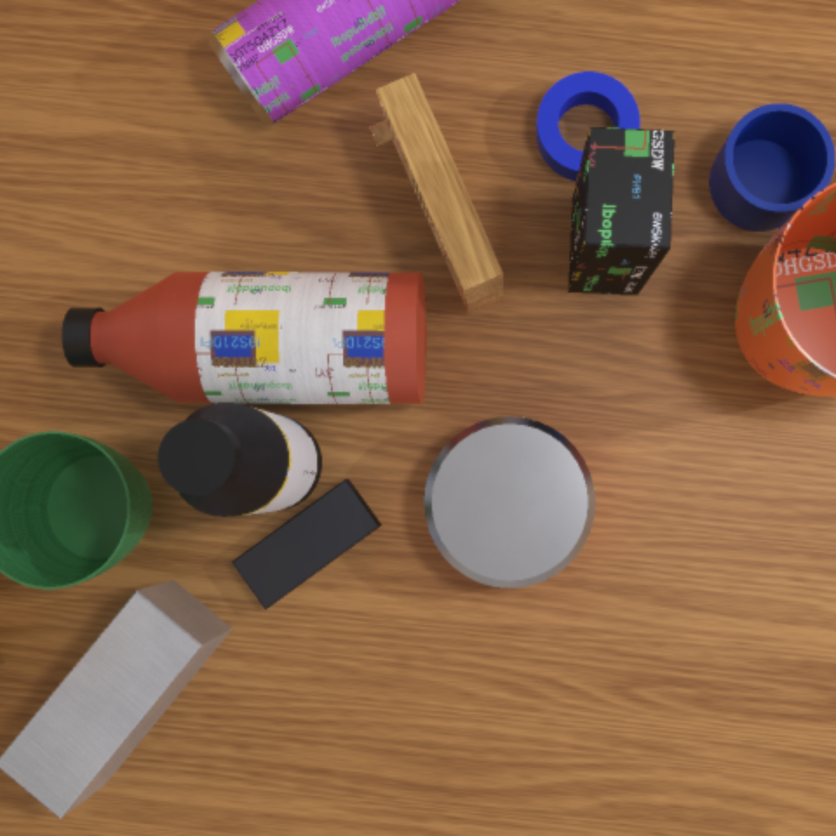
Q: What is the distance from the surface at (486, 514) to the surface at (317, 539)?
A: around 3.6 in
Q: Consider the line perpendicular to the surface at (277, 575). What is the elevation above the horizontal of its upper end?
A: around 90 deg
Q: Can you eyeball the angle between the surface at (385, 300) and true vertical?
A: around 64 deg
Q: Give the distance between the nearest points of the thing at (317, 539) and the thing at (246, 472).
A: around 0.2 in
